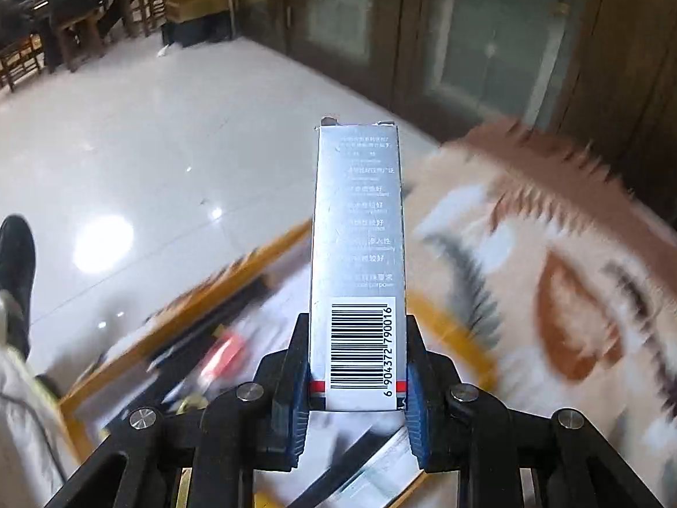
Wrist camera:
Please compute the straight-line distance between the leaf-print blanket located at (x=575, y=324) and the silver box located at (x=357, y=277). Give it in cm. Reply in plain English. The estimated distance from the silver box located at (x=357, y=277) to the leaf-print blanket located at (x=575, y=324) is 29.8 cm.
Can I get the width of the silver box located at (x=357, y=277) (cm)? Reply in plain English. The real-world width of the silver box located at (x=357, y=277) is close to 2.8 cm.
